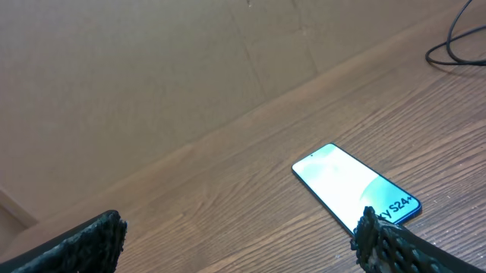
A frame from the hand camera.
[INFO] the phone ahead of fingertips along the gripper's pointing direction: 6.6 inches
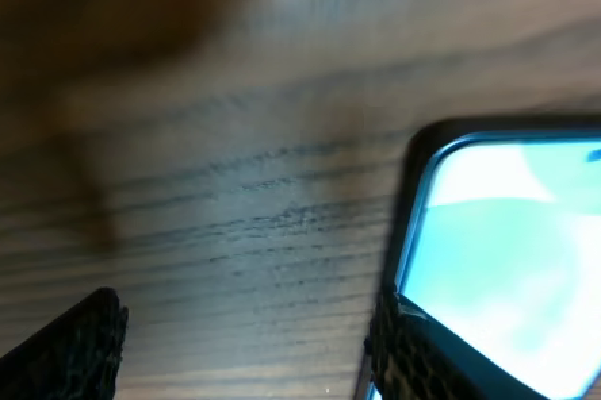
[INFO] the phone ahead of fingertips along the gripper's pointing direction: 0.6 inches
